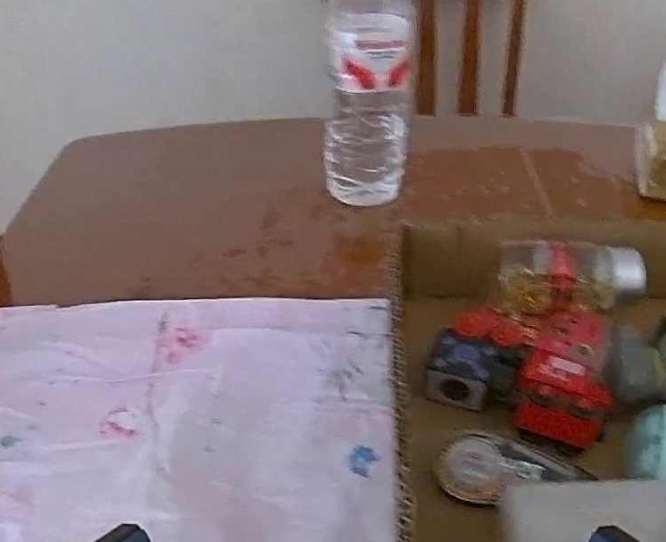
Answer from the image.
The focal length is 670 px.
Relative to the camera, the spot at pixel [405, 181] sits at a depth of 57.9 cm.
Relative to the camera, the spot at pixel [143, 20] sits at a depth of 123.3 cm.
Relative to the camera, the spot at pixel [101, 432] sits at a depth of 36.9 cm.
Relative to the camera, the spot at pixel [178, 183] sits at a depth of 59.8 cm.
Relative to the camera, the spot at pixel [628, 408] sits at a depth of 33.0 cm.
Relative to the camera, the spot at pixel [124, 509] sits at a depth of 32.6 cm.
